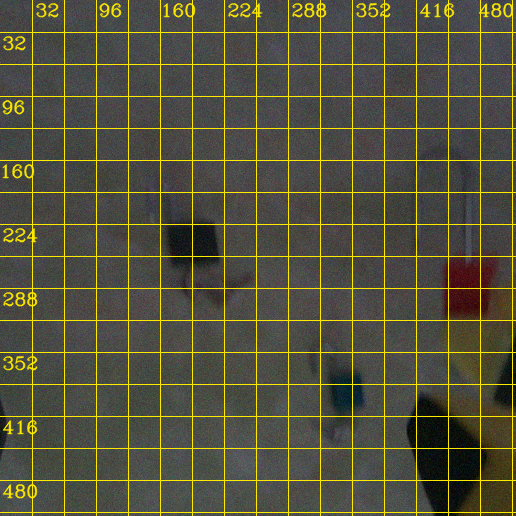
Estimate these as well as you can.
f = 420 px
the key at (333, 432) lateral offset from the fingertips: Right 0.09 m.
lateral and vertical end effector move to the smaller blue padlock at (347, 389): Right 0.10 m and down 0.16 m.
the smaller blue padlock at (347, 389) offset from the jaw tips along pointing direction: 0.16 m.
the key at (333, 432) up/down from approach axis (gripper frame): Down 0.19 m.
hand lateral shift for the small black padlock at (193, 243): Left 0.01 m.
